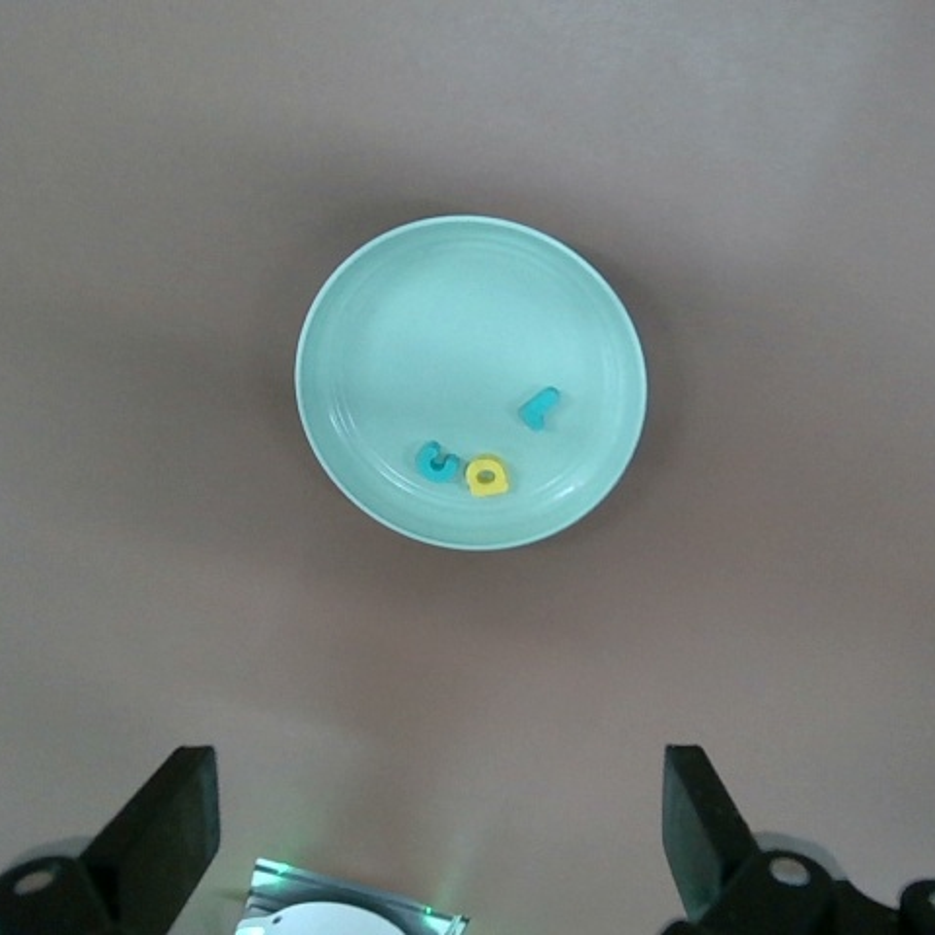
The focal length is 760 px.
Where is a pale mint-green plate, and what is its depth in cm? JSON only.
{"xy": [448, 320], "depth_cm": 42.6}
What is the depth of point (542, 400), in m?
0.44
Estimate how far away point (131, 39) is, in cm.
37.9
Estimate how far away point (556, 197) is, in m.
0.40
